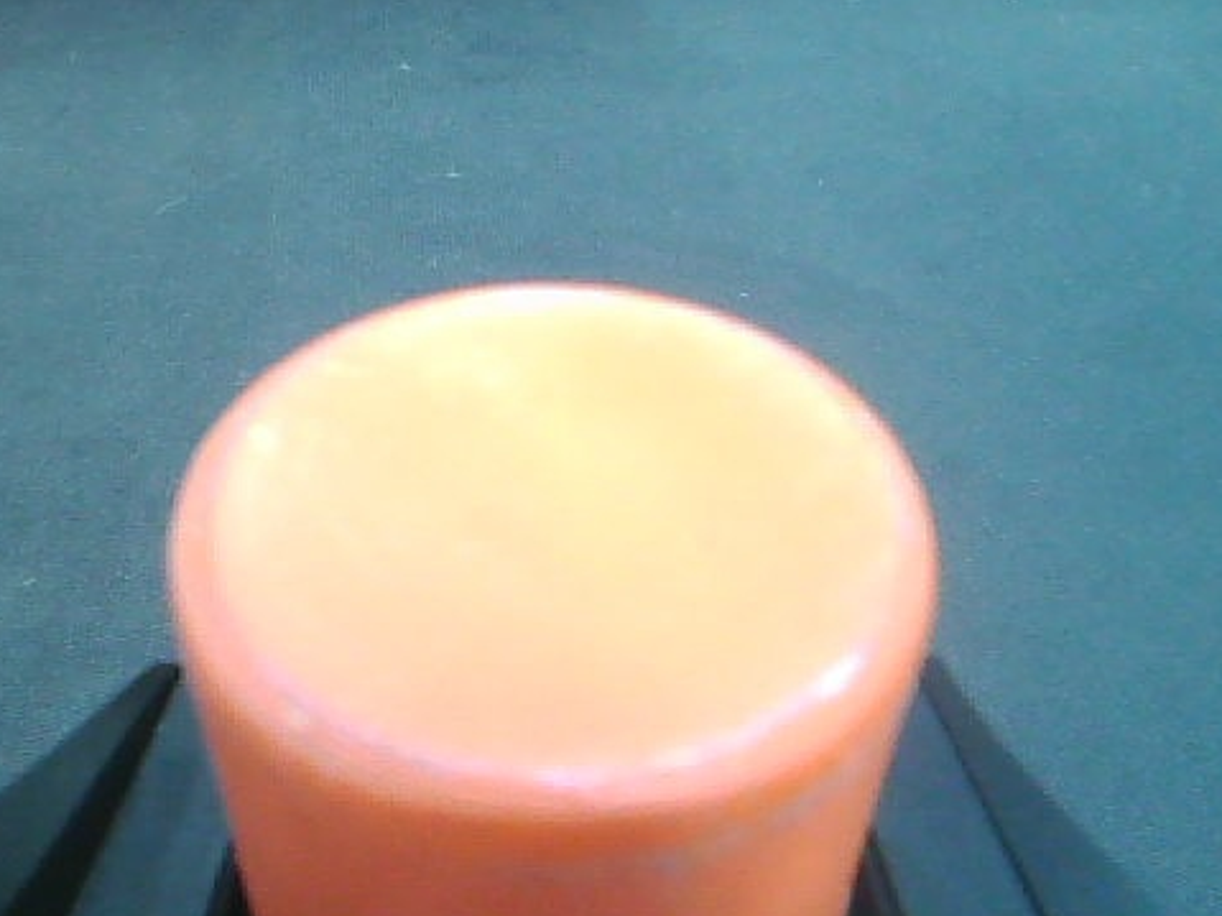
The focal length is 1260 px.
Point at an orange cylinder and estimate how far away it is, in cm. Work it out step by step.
Position in the image: (557, 595)
Opposite edges: (184, 667), (919, 667)
Apparent span = 919 - 184 = 735 px
True span ~ 4.3 cm
Depth = focal length * true span / apparent span = 1260 * 4.3 / 735 = 7.4 cm
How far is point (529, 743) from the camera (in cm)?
6.7
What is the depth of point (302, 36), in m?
0.760
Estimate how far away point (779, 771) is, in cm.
6.6
